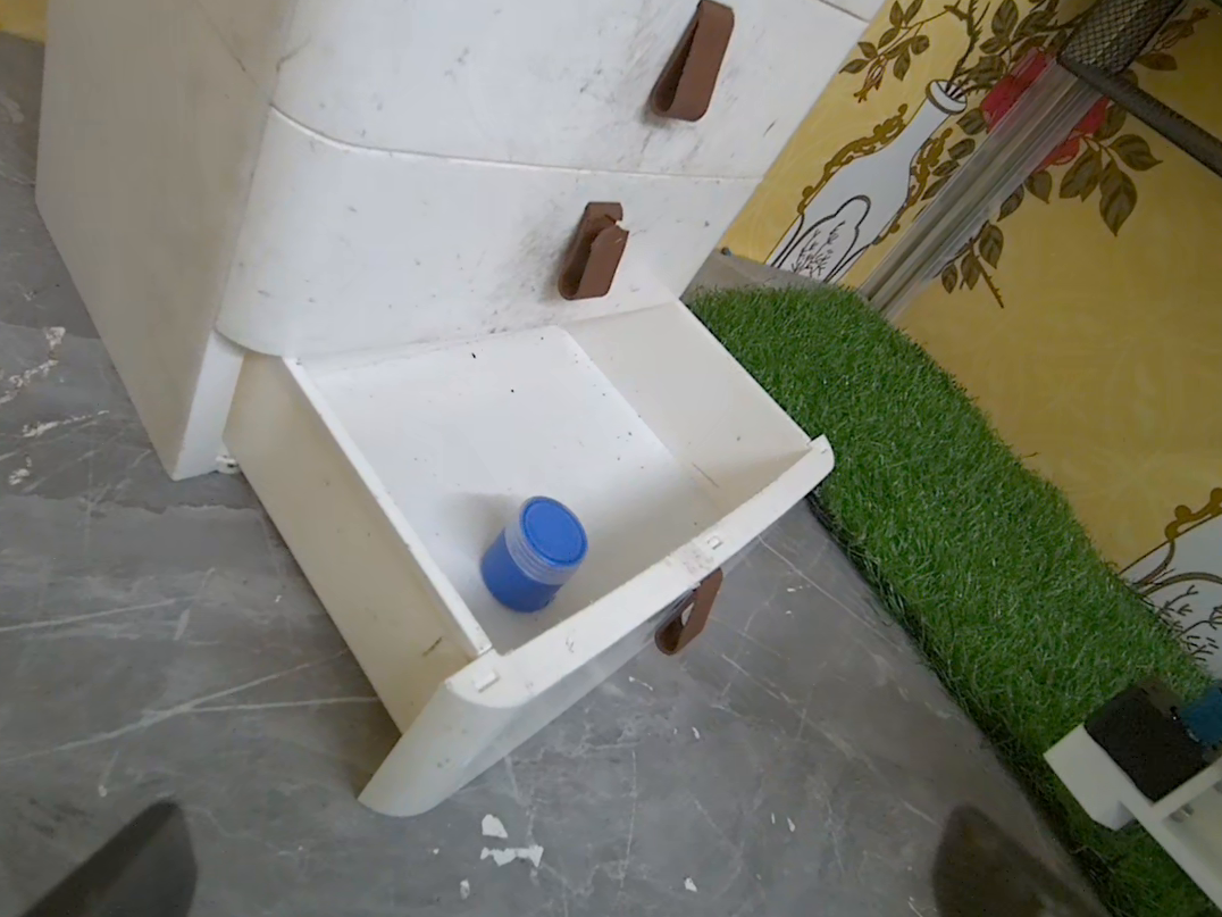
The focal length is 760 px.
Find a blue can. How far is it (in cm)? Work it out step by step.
Location: (535, 553)
Edges: (499, 600), (570, 510)
Apparent size = sqrt((570 - 499)^2 + (600 - 510)^2) = 115 px
Actual size: about 4.6 cm
Distance = focal length * actual size / apparent size = 760 * 4.6 / 115 = 30.4 cm
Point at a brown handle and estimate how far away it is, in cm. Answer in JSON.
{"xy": [694, 65], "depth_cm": 24.9}
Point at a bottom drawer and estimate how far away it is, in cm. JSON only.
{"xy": [694, 449], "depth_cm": 43.9}
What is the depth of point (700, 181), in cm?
32.5
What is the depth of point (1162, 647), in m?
0.580
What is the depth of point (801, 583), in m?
0.444
